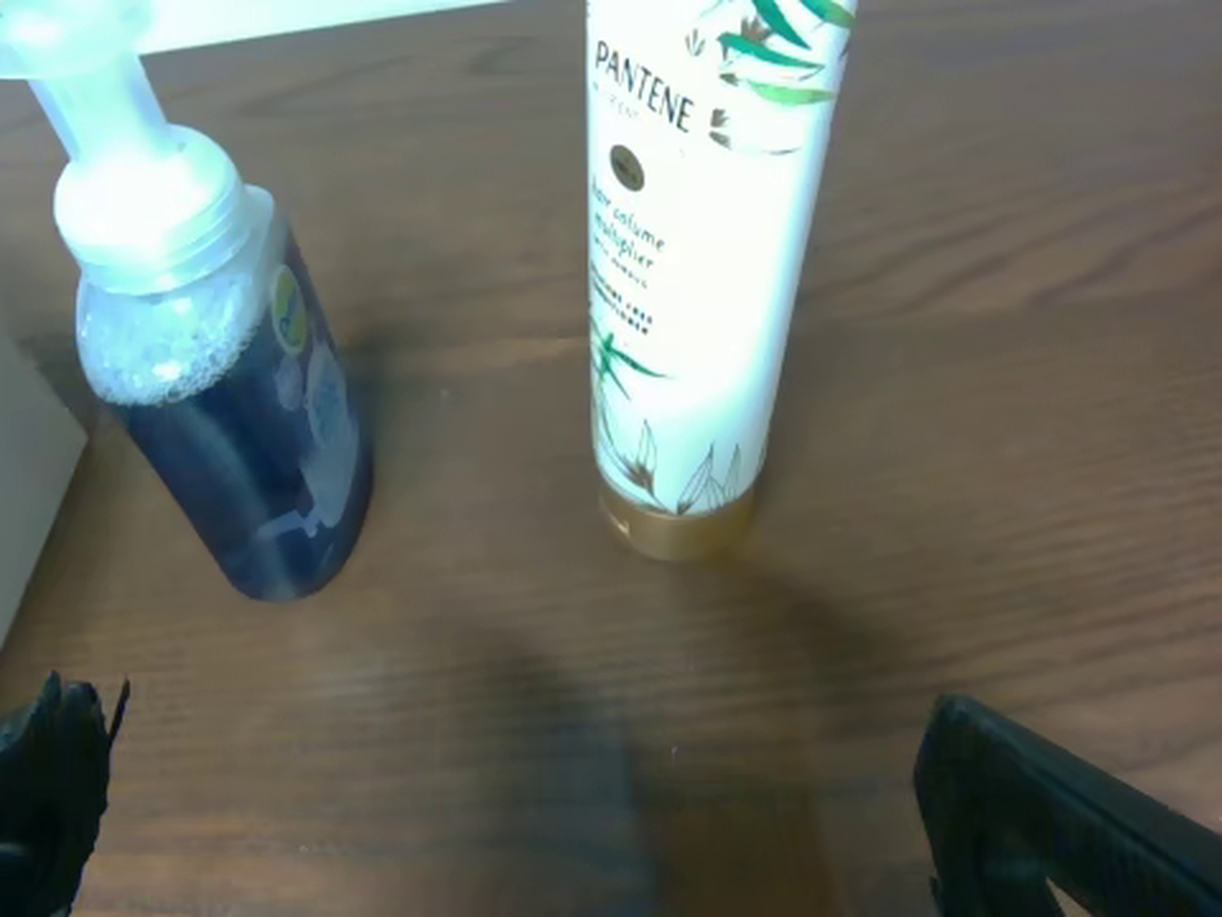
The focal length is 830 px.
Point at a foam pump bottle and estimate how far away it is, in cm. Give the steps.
Pixel: (202, 332)
Edge pixels: (78, 324), (293, 244)
Span in the image = sqrt((293 - 78)**2 + (324 - 244)**2) = 229 px
Real span ~ 5.5 cm
Depth = focal length * real span / span in the image = 830 * 5.5 / 229 = 19.9 cm
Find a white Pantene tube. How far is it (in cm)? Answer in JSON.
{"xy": [711, 77], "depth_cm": 13.8}
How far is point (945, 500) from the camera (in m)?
0.253
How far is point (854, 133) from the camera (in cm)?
39.0
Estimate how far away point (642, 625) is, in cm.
23.8
